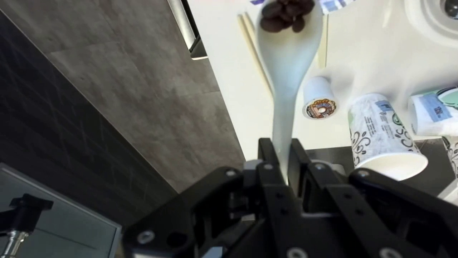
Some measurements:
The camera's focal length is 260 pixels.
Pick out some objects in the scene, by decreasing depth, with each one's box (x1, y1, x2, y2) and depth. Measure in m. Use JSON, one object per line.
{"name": "coffee pod", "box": [303, 77, 337, 119], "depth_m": 0.348}
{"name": "white patterned paper cup", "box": [348, 93, 428, 181], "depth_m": 0.338}
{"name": "wooden chopstick", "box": [317, 15, 329, 69], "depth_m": 0.334}
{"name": "wooden chopstick", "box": [238, 12, 273, 101], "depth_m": 0.312}

